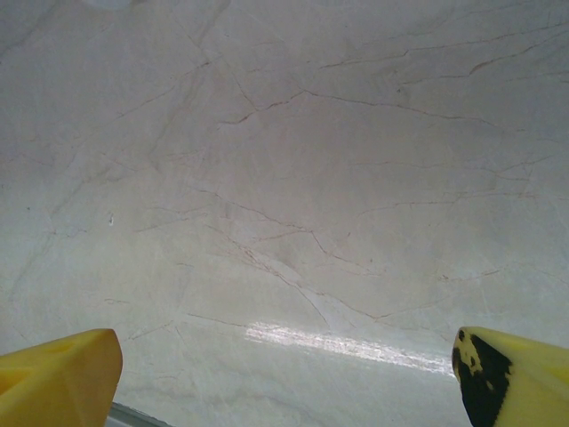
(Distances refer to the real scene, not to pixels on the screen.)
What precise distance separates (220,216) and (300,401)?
0.438ft

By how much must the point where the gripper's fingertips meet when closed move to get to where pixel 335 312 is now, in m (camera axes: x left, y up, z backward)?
(-0.032, -0.024, -0.117)

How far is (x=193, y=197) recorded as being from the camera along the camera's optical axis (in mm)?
260

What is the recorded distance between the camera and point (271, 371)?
9.14 inches

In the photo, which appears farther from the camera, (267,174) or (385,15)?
(267,174)

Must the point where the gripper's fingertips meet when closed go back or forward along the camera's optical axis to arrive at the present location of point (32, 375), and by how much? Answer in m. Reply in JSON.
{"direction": "back", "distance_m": 0.026}

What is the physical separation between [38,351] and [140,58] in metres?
0.267

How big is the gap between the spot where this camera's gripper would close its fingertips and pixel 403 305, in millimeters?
119

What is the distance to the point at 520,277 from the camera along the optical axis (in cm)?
16.5

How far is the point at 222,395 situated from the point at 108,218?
17.8 cm

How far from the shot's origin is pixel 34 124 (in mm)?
361

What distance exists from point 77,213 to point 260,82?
0.223m

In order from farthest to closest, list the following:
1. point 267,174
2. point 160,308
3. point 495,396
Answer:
point 160,308 > point 267,174 > point 495,396

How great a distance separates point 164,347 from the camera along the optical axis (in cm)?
27.9

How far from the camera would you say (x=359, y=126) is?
20.0 cm

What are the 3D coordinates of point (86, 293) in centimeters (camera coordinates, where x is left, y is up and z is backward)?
(18.2, -7.4, -32.6)

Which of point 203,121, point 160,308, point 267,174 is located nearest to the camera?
point 267,174

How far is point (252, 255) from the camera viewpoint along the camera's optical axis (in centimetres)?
23.7

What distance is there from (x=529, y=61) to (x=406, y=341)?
0.151 metres

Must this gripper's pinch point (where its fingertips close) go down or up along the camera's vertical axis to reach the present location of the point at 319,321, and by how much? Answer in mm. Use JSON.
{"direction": "down", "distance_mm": 31}

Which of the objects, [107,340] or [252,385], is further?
[252,385]

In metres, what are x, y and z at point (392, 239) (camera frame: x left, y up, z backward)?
(-0.062, -0.014, -0.193)

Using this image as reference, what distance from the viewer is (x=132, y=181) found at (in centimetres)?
29.2

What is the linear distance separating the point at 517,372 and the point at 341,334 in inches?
5.74

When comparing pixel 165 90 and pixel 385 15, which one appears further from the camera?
pixel 165 90

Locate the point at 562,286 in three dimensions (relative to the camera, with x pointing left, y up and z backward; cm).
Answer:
(-12.9, -3.3, -15.8)

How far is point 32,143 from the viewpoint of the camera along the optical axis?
36.3 centimetres
